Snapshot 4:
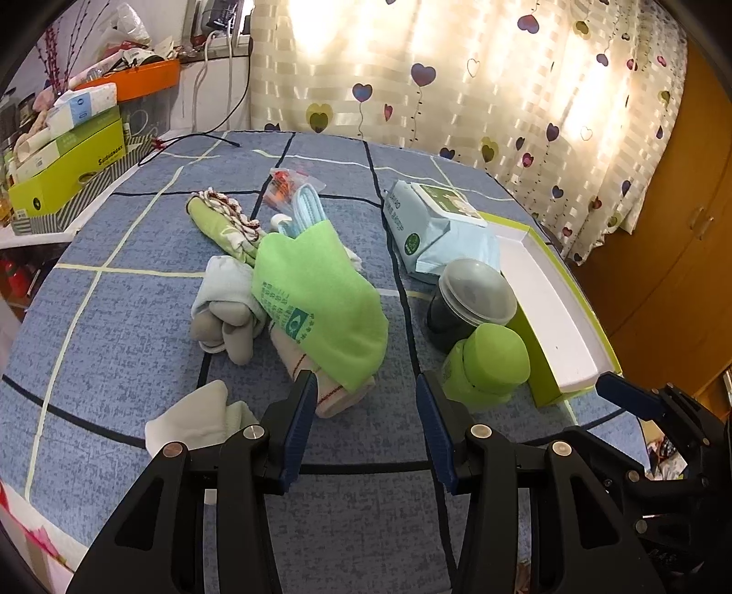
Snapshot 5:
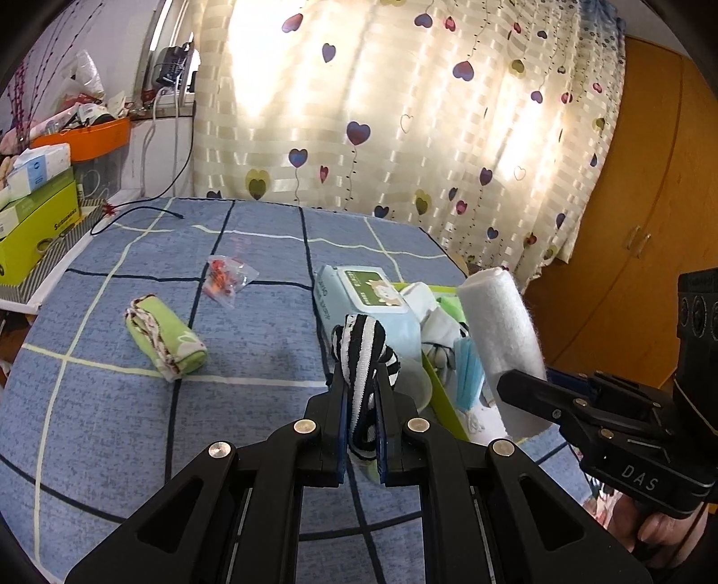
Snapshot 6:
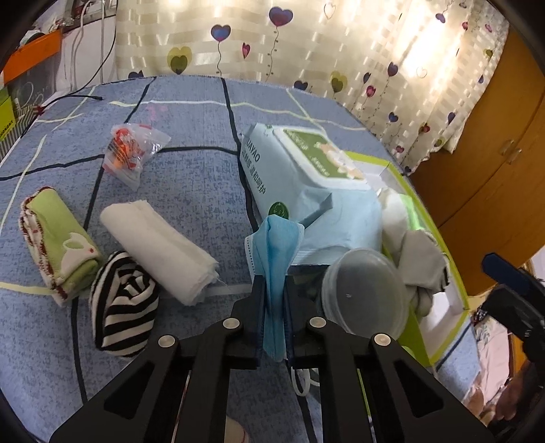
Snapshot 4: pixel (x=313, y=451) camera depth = 163 mm
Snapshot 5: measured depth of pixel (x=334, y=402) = 90 mm
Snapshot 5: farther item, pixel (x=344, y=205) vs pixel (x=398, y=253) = pixel (x=344, y=205)
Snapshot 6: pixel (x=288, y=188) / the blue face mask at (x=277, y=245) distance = 66 mm
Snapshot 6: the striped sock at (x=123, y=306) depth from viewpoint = 91 mm
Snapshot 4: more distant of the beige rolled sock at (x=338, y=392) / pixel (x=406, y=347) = pixel (x=406, y=347)
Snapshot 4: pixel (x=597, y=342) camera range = 271 mm
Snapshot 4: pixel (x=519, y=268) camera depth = 358 mm
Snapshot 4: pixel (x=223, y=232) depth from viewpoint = 218 mm
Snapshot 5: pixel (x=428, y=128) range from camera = 620 mm
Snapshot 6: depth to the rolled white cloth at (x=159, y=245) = 127 mm
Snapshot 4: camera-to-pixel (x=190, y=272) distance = 230 mm
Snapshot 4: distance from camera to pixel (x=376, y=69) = 467 mm
